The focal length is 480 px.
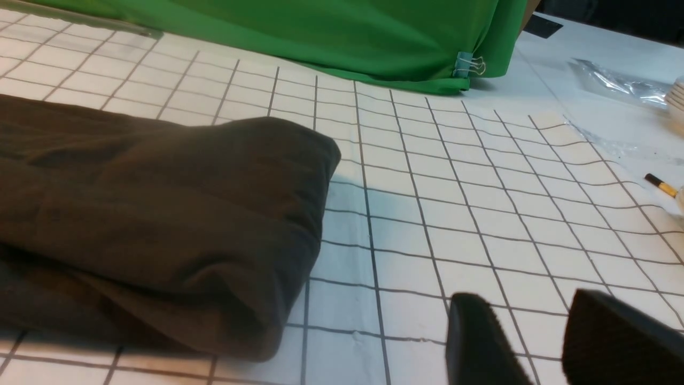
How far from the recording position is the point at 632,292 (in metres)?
0.381

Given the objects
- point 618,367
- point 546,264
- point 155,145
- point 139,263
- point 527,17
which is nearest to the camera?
point 618,367

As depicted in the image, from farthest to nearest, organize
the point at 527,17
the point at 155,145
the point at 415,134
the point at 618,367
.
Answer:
the point at 527,17, the point at 415,134, the point at 155,145, the point at 618,367

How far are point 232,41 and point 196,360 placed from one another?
471 mm

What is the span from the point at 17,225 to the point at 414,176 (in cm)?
31.6

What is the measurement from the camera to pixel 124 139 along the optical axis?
329 mm

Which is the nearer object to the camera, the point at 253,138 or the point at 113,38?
the point at 253,138

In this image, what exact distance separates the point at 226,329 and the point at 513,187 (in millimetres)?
332

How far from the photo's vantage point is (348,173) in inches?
17.42

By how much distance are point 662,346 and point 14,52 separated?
599 mm

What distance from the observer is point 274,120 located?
352 mm

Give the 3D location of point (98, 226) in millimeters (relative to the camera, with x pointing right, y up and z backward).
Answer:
(-128, -13, -247)

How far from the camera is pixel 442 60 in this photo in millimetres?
641

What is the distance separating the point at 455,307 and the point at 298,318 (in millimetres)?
208

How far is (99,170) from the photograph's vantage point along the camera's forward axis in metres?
0.300

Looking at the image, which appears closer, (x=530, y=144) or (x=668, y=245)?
(x=668, y=245)

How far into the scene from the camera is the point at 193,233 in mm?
250

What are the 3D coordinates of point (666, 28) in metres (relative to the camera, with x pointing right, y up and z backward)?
(0.934, 0.515, -1.440)

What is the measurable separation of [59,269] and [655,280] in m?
0.428

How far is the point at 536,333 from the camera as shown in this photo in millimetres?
326

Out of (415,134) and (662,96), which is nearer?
(415,134)

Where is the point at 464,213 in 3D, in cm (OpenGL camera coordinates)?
(9.9, -1.0, -42.6)

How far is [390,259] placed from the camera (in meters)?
0.357
